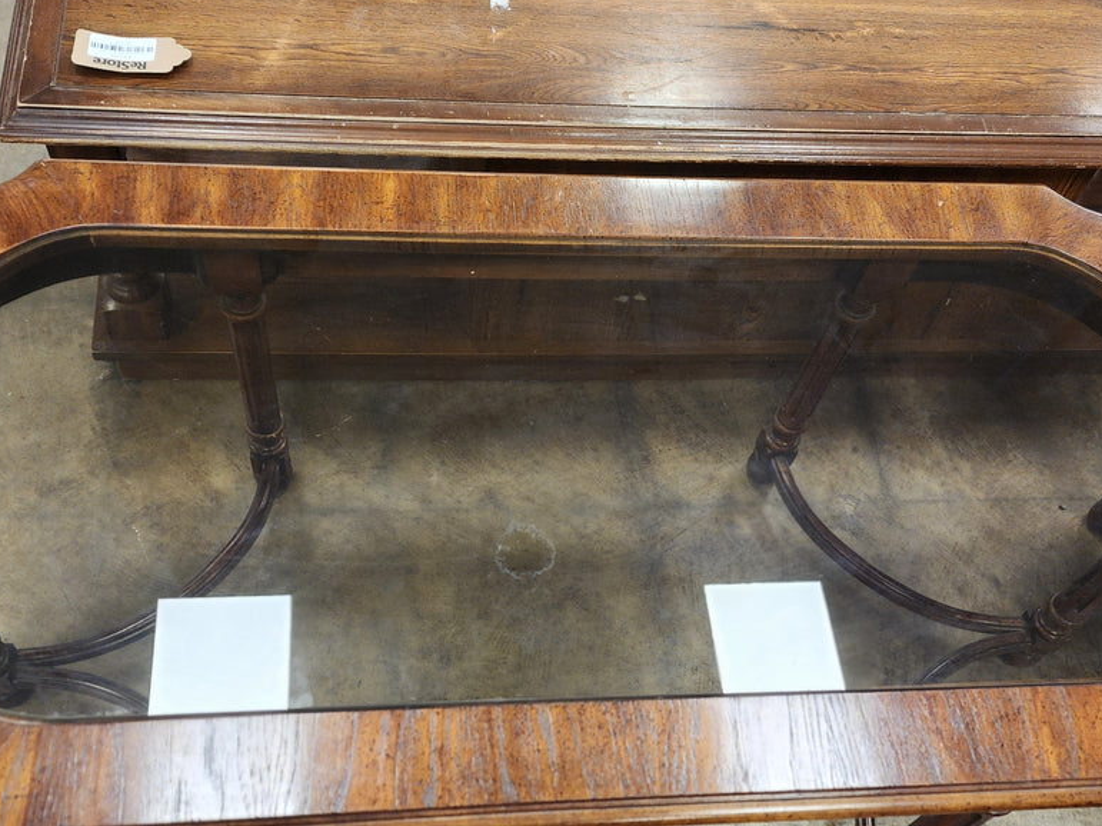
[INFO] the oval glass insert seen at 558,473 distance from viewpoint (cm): 106.6
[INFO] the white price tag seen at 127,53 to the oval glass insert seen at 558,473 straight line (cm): 57.0
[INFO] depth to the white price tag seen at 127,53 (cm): 117.6
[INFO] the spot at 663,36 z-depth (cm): 127.2
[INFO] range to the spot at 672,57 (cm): 125.6
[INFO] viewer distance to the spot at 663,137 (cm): 120.4
